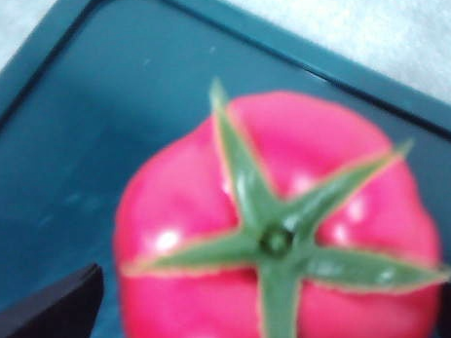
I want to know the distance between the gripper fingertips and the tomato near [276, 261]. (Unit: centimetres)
4.5 centimetres
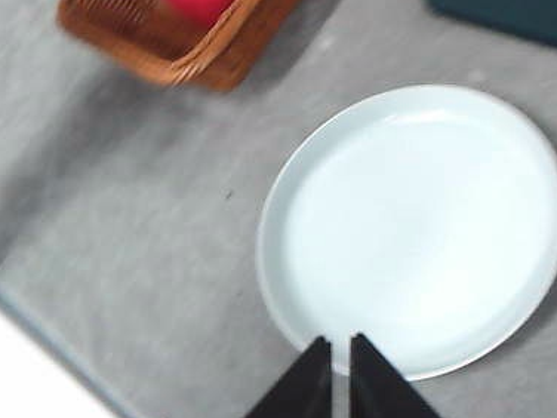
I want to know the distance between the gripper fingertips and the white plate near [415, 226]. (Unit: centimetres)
27.7 centimetres
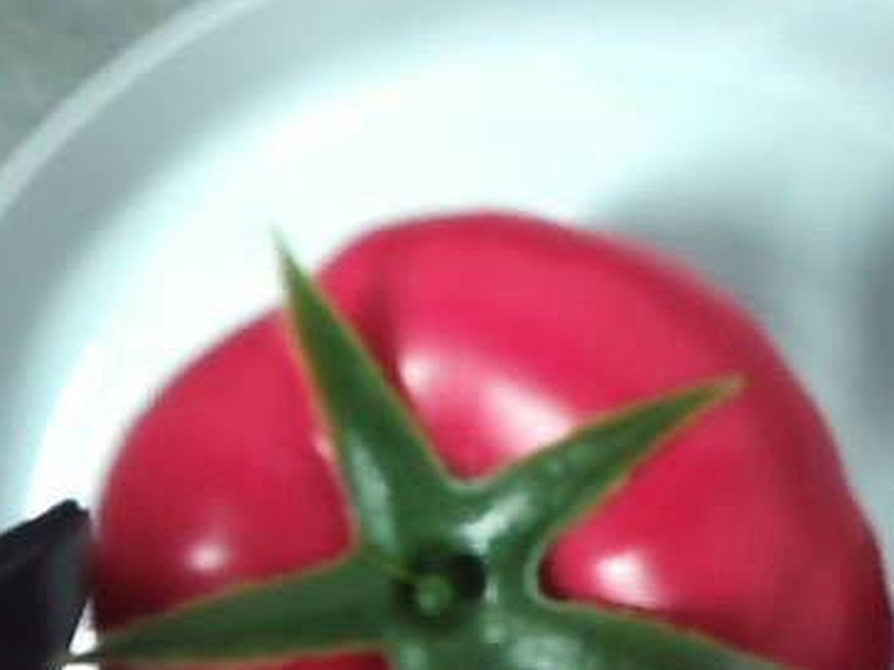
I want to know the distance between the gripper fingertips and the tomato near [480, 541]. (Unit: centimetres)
3.8 centimetres
